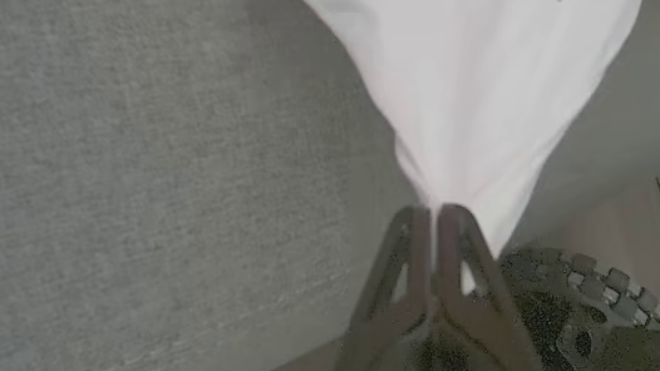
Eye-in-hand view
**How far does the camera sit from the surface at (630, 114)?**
Maybe 0.283 m.

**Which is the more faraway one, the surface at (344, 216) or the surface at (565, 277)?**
Probably the surface at (565, 277).

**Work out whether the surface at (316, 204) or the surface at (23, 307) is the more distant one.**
The surface at (316, 204) is further.

